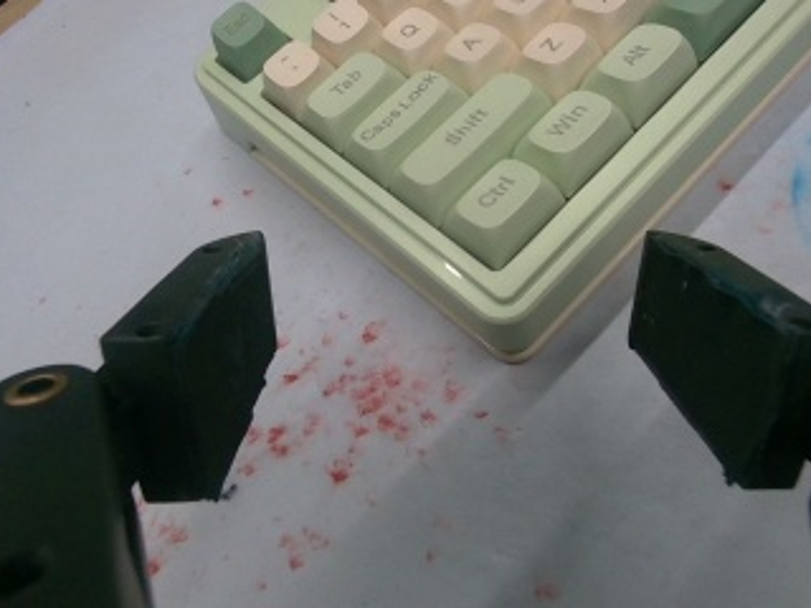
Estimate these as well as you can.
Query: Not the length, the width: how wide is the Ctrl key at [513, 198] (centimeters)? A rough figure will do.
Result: Around 2 cm, I'd say.
